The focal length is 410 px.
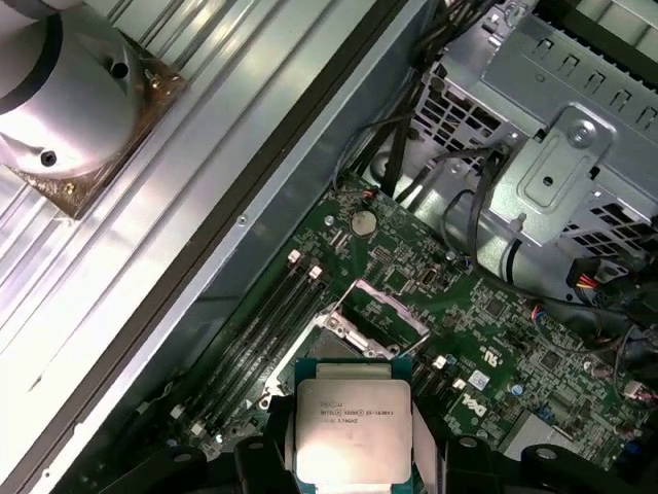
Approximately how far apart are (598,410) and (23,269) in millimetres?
496

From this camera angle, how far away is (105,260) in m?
0.358

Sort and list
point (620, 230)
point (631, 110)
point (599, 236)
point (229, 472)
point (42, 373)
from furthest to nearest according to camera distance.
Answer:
1. point (42, 373)
2. point (599, 236)
3. point (620, 230)
4. point (631, 110)
5. point (229, 472)

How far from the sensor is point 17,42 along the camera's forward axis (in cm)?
24.3

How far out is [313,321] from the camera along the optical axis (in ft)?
1.055

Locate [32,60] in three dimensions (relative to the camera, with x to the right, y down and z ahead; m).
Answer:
(-0.188, -0.122, 0.255)

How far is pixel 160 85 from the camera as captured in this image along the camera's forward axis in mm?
355

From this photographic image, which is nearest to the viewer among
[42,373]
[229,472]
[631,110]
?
[229,472]

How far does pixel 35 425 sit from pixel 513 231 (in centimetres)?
41.5

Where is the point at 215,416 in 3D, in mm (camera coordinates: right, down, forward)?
(-88, 128, 315)

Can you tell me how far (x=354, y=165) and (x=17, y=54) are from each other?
0.783 ft

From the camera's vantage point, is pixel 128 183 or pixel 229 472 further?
pixel 128 183

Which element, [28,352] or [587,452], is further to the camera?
[28,352]

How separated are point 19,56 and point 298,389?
0.267 meters

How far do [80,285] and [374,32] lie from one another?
1.060 ft

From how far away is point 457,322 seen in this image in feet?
1.049

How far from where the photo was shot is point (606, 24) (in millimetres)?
355

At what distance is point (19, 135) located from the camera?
0.293 metres

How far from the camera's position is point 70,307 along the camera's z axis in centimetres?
35.6

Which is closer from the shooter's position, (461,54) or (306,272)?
(461,54)

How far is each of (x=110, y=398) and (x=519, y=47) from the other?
0.981ft

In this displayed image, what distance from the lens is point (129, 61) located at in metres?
0.336

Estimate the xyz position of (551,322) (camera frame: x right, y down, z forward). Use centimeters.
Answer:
(17.5, 5.5, 31.7)
